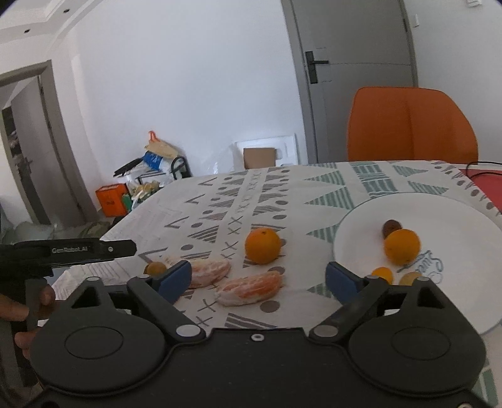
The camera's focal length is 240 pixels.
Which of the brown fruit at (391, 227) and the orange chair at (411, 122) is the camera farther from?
orange chair
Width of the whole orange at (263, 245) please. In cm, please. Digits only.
4.2
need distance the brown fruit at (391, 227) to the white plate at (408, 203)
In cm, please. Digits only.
5.0
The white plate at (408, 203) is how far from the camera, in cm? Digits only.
25.1
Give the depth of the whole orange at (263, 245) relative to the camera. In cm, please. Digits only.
25.3
